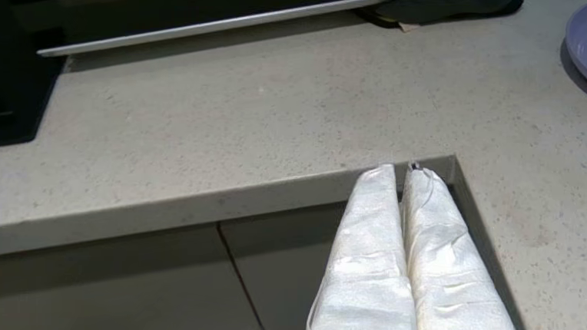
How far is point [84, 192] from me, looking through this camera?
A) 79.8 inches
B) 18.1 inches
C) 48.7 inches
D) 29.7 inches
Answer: B
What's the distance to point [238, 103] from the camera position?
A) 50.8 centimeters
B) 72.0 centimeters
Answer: A
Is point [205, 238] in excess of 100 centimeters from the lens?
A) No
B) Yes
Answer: A
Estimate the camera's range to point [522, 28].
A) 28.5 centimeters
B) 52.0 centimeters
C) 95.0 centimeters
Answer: B
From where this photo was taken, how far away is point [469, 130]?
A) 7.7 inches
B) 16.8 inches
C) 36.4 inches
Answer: B
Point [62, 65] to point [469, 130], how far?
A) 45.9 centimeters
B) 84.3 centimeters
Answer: A
